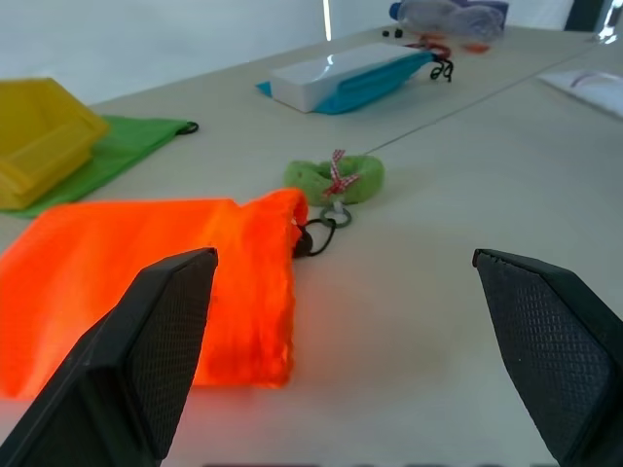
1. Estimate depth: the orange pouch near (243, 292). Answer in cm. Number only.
16.9
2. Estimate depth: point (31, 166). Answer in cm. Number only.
30.2
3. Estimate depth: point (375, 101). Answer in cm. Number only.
48.2
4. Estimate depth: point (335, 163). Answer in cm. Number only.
29.6
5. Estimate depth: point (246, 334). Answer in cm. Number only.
15.9
